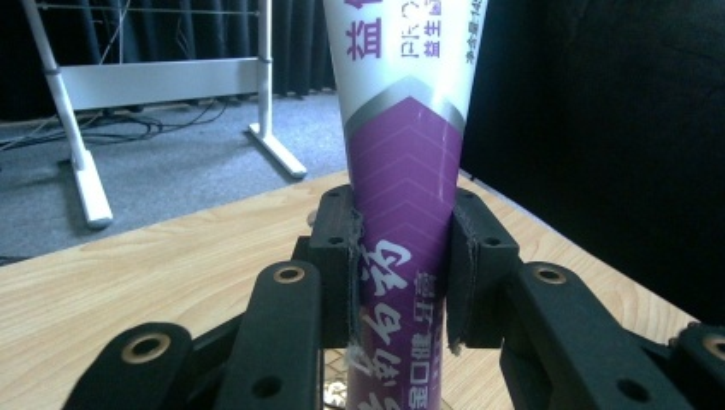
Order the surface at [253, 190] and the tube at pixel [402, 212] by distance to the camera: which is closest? the tube at pixel [402, 212]
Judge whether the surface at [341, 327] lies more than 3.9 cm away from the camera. yes
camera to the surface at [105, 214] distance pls 119.4 cm
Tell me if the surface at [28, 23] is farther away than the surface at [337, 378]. yes
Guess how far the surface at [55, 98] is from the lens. 120.7 cm
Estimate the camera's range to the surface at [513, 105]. 133.0 cm
